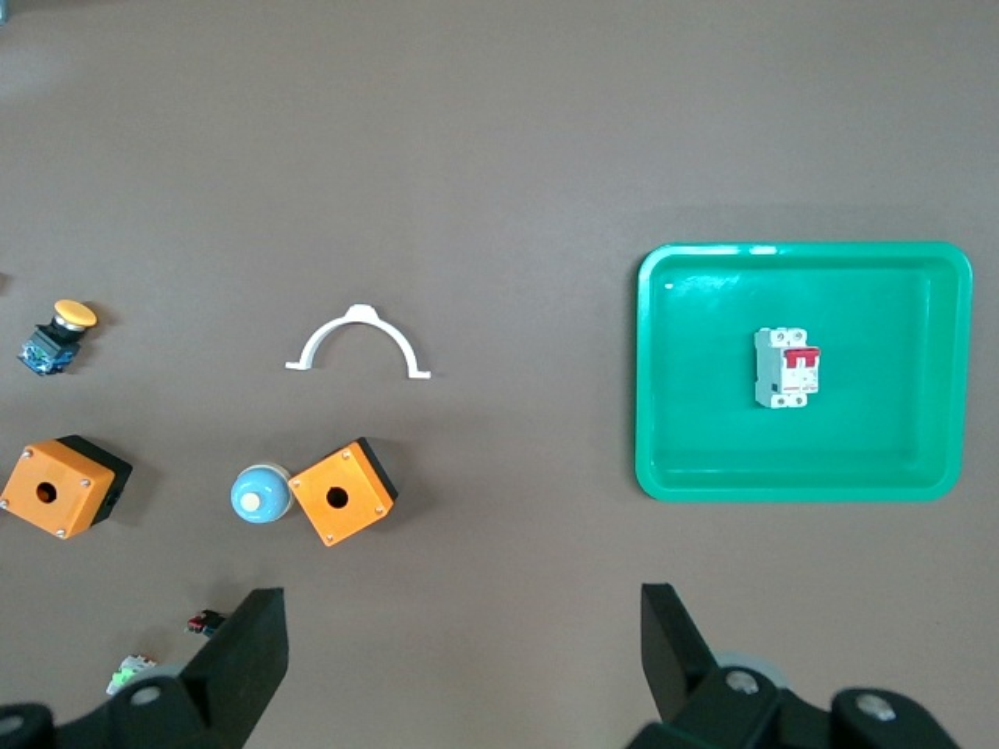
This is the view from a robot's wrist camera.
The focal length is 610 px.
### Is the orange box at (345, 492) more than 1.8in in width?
yes

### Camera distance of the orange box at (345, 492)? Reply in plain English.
The distance from the camera to the orange box at (345, 492) is 23.4in.

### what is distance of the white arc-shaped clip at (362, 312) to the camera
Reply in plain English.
The depth of the white arc-shaped clip at (362, 312) is 24.7in.

